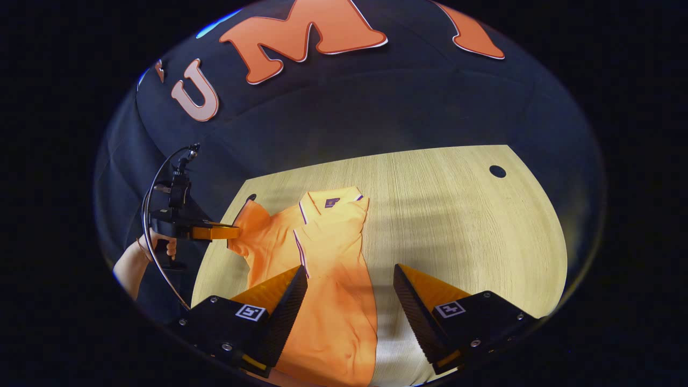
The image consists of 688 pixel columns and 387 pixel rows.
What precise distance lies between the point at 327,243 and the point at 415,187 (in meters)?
0.25

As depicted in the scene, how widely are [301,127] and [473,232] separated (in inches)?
20.14

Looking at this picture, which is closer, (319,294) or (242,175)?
(319,294)

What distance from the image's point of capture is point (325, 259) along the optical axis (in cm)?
31.9

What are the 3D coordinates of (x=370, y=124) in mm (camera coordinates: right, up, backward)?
(66, 220, -415)

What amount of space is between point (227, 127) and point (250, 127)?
0.10 m

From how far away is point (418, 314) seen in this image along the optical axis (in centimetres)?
7.2

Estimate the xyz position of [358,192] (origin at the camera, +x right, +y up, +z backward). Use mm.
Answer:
(33, 16, -425)

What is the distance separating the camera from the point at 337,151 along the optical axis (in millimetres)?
528

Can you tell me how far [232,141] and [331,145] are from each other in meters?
0.38

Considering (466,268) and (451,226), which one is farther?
(451,226)

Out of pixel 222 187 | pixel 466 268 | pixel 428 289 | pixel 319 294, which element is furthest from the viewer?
pixel 222 187

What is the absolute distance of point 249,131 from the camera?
463mm

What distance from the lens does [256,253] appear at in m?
0.37

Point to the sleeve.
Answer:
[249,220]

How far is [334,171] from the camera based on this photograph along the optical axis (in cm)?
53.6

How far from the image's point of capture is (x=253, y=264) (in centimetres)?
34.6

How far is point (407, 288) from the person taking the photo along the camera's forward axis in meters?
0.10
